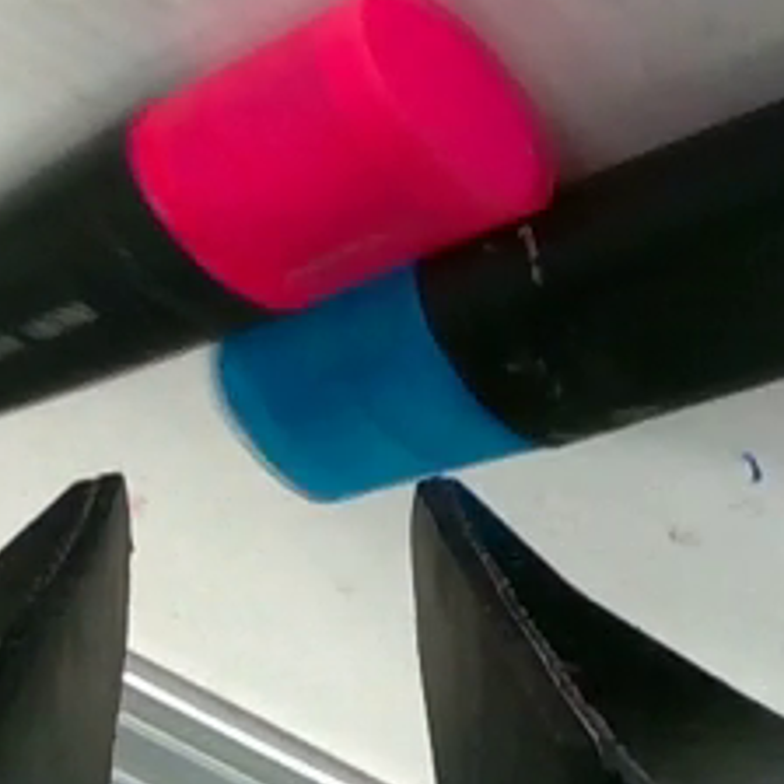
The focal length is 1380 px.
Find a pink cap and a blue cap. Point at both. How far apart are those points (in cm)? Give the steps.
Pink cap: at (365, 141), depth ≈ 12.0 cm
Blue cap: at (348, 400), depth ≈ 14.7 cm
Gap across the image ≈ 2.6 cm
Depth gap = 14.7 - 12.0 = 2.7 cm
Total distance = sqrt(gap across the image^2 + depth gap^2) = sqrt(2.6^2 + 2.7^2) = 3.7 cm
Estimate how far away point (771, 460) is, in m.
0.157
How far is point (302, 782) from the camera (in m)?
0.257
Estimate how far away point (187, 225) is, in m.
0.133
